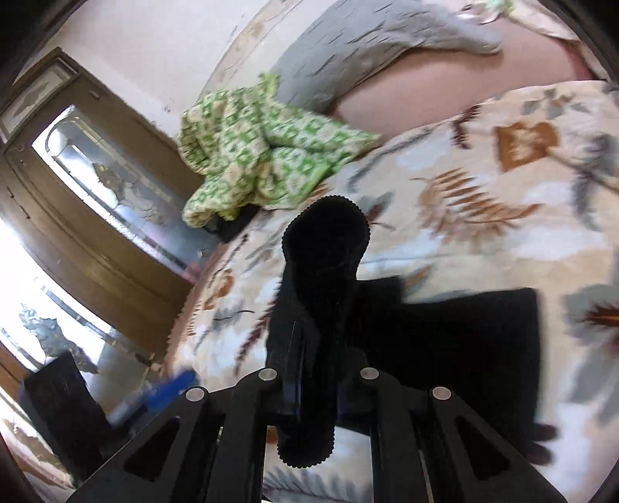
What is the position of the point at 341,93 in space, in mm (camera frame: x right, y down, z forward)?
(63, -426, 470)

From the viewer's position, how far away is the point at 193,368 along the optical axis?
17.95 inches

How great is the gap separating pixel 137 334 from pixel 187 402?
3.909 ft

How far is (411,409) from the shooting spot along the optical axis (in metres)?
0.062

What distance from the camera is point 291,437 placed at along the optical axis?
0.243 ft

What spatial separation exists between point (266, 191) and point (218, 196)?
0.148 m

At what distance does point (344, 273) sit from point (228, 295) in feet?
1.639

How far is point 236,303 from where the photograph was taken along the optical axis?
476 mm

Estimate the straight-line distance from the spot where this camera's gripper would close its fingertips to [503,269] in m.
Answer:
0.182

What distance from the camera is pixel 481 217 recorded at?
0.717ft

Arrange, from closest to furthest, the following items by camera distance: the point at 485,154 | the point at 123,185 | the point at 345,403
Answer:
the point at 345,403 → the point at 485,154 → the point at 123,185

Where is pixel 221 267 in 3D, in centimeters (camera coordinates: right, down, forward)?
(-29.2, 0.3, 70.2)

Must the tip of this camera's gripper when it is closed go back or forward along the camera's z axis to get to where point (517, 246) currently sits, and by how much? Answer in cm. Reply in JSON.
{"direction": "forward", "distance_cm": 3.8}

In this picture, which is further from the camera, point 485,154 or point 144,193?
point 144,193

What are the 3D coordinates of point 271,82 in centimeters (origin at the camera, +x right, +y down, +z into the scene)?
(-13.9, -58.4, 57.9)

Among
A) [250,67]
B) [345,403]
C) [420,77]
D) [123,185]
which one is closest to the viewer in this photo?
[345,403]

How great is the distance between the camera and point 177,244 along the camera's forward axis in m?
1.097

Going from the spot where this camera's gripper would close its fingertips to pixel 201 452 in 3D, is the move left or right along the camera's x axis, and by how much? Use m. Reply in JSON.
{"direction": "left", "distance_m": 0.035}

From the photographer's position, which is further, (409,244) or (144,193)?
(144,193)

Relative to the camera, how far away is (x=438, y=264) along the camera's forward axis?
23.2cm

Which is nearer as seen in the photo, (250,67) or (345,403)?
(345,403)

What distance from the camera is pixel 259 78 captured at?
595 millimetres

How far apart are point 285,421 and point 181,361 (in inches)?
24.39

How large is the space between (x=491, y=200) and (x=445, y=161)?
0.124 m

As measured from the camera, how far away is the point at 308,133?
19.77 inches

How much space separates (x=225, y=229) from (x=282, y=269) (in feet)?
1.519

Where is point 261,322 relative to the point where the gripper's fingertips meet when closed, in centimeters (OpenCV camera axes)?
(-9.2, 5.8, 25.8)
